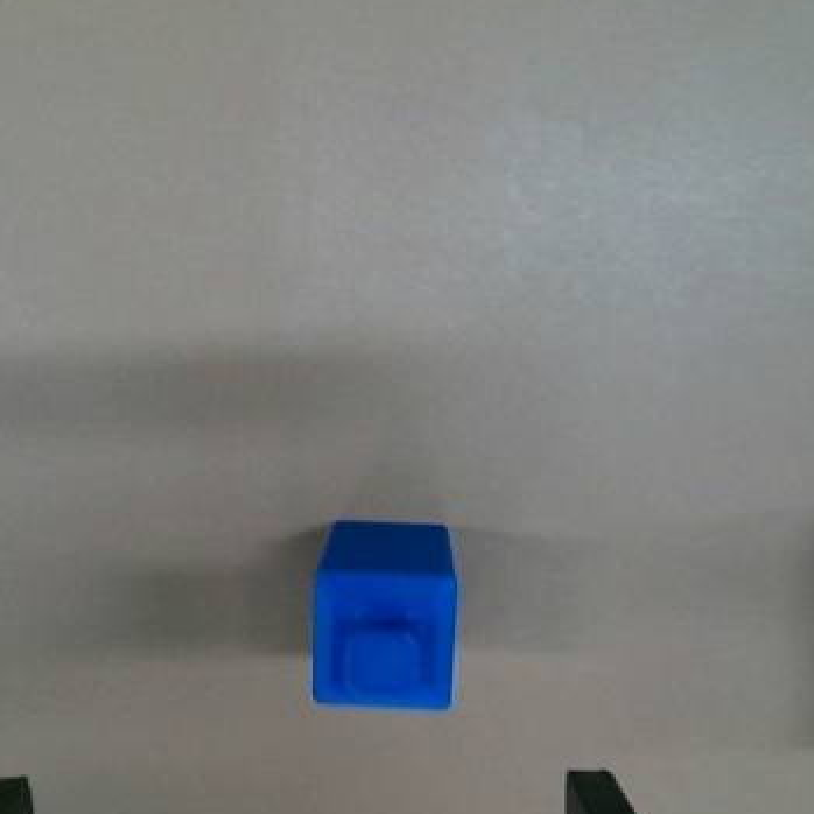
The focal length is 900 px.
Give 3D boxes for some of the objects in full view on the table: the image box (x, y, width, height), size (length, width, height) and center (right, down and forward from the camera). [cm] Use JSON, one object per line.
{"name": "blue block", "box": [313, 520, 146, 191], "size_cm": [4.6, 4.5, 7.5], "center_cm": [-0.6, 6.8, 31.4]}

